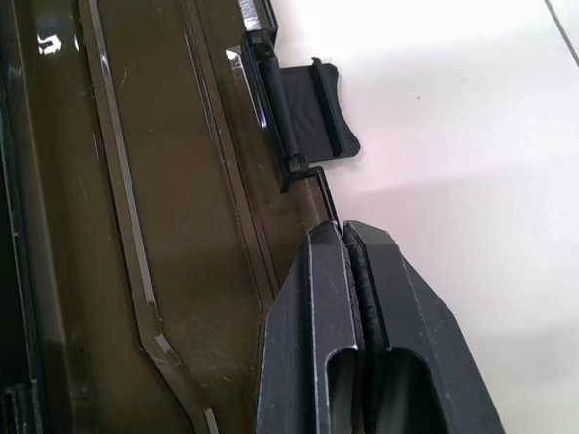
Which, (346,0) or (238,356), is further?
(346,0)

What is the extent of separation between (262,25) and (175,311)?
91 mm

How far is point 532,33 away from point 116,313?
167 millimetres

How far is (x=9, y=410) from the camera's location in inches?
2.86

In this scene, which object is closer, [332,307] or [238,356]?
[332,307]

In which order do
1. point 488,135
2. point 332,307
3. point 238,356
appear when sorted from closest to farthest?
1. point 332,307
2. point 238,356
3. point 488,135

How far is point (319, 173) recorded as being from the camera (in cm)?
9.2

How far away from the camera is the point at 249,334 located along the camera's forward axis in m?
0.093

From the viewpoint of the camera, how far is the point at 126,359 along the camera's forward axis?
0.087 metres

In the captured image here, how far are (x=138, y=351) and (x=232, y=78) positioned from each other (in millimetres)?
76

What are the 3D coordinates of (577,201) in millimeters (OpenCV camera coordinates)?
(93, -5, 125)

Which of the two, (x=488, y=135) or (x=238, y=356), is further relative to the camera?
(x=488, y=135)

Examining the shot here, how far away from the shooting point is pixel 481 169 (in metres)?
0.124

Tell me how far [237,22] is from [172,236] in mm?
68

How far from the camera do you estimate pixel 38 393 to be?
0.253 ft

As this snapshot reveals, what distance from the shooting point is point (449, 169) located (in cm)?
12.0

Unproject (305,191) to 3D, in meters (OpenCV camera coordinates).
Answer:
(0.004, -0.007, 0.102)

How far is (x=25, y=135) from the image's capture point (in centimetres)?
9.5

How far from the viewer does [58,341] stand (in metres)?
0.083

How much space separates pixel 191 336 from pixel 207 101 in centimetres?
6.3

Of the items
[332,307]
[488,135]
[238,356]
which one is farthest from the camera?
[488,135]

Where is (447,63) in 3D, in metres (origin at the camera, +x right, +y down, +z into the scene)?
(0.053, -0.052, 0.130)

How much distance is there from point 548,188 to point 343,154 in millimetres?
70
